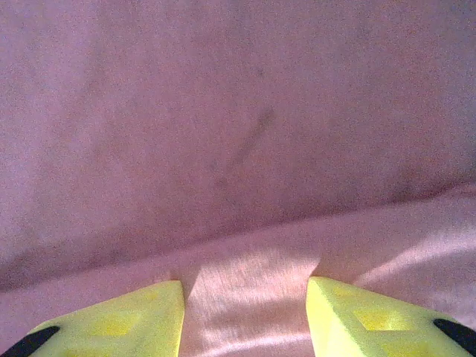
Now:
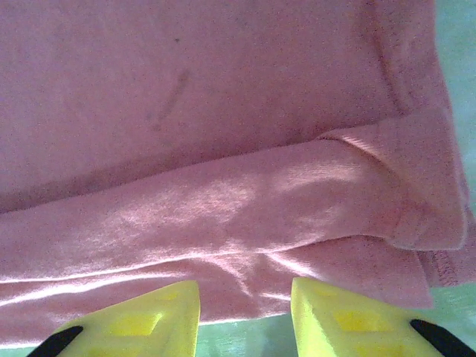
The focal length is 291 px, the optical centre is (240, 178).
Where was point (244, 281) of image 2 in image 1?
out of view
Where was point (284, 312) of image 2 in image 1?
out of view
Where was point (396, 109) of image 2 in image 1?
out of view
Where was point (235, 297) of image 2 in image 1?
out of view
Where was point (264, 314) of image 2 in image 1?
out of view
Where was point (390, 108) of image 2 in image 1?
out of view
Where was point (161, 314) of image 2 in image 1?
on the gripper
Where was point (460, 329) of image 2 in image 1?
out of view
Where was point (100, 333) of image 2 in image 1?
on the gripper
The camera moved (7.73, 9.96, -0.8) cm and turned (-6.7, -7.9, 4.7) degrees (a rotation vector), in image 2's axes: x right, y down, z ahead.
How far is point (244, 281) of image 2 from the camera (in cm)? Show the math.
In image 1: out of view, so can't triangulate
Depth ≈ 15.2 cm
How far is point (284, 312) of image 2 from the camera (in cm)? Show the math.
In image 1: out of view, so can't triangulate
Depth ≈ 14.5 cm
